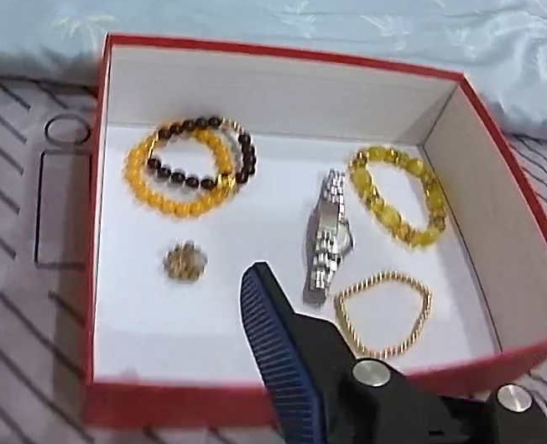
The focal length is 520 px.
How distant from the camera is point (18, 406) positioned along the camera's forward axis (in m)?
0.18

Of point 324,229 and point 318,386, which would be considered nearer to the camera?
point 318,386

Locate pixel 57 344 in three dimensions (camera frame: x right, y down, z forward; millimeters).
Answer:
(-90, 56, 206)

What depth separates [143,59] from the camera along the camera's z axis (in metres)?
0.26

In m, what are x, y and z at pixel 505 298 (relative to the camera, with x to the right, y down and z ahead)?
(0.137, 0.047, 0.278)

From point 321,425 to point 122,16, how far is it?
0.29 metres

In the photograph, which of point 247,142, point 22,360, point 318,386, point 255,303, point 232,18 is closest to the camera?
point 318,386

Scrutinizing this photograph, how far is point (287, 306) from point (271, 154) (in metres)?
0.21

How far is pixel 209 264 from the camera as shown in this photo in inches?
10.01

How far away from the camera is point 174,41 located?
0.26 m

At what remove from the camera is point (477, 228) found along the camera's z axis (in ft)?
1.00

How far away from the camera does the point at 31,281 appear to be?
217mm

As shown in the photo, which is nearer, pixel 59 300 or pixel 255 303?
pixel 255 303

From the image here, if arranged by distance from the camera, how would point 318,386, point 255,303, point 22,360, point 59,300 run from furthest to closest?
point 59,300 → point 22,360 → point 255,303 → point 318,386

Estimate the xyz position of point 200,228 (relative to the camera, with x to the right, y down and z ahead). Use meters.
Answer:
(-0.038, 0.003, 0.265)

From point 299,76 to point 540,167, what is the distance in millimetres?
241

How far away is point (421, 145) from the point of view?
35.9cm

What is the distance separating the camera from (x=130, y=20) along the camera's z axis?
0.979 ft

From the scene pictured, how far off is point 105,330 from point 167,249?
5.3 cm

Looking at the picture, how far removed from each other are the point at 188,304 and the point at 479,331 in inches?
6.63

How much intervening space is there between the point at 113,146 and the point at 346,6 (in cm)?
22.8

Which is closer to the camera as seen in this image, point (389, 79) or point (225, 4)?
point (389, 79)

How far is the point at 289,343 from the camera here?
0.10m
